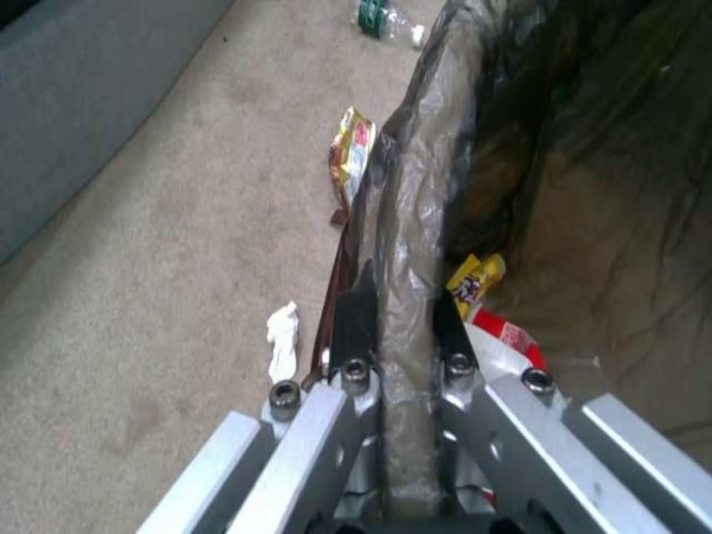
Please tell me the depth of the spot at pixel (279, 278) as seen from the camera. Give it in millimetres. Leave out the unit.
529
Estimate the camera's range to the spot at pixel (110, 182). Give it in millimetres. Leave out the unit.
587
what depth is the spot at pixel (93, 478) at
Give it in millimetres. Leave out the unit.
386
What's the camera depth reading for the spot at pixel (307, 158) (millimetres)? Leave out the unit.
644
